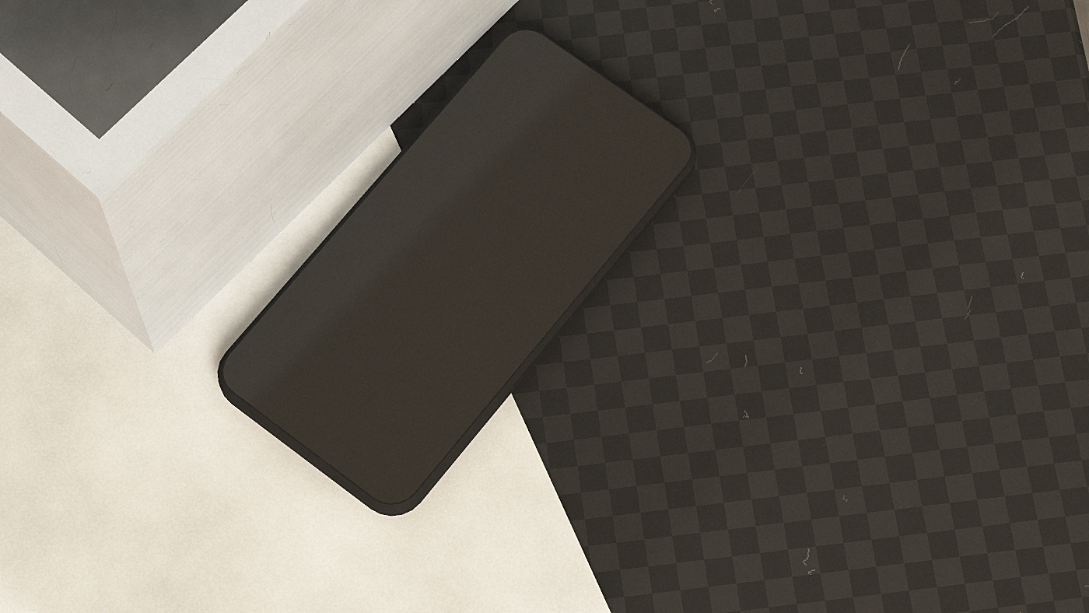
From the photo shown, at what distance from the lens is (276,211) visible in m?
0.84

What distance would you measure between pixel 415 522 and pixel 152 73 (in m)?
0.17

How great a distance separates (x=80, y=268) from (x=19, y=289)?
0.03 metres

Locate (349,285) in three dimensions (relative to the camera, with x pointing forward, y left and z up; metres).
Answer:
(0.839, 0.061, 0.006)

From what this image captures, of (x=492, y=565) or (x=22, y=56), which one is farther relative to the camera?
(x=22, y=56)

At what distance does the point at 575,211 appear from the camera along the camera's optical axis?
2.785 ft

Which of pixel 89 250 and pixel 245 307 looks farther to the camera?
pixel 245 307

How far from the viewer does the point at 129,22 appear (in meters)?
0.88

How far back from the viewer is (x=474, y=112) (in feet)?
2.83

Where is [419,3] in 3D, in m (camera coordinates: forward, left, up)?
(0.818, 0.038, 0.092)

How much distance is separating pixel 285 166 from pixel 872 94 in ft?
0.64

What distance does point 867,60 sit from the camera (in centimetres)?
87.9

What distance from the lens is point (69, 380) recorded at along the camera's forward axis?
836 millimetres

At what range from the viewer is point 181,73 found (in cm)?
74.1

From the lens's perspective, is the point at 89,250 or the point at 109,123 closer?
the point at 89,250

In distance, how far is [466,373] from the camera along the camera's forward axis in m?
0.83

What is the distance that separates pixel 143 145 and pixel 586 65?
0.18 metres
